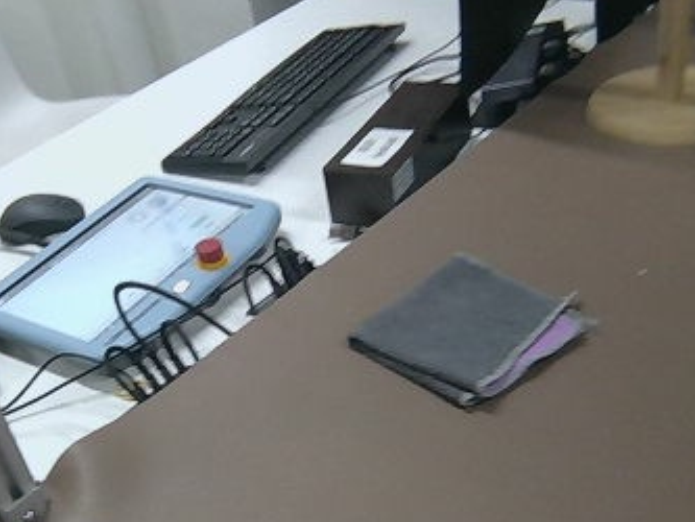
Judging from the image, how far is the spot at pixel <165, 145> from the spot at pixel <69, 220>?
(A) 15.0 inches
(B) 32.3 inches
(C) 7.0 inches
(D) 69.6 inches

C

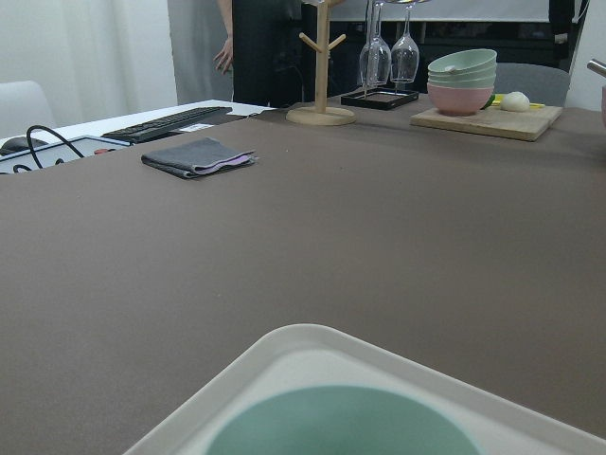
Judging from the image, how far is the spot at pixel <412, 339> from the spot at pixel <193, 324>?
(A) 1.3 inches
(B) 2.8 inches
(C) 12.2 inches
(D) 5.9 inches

D

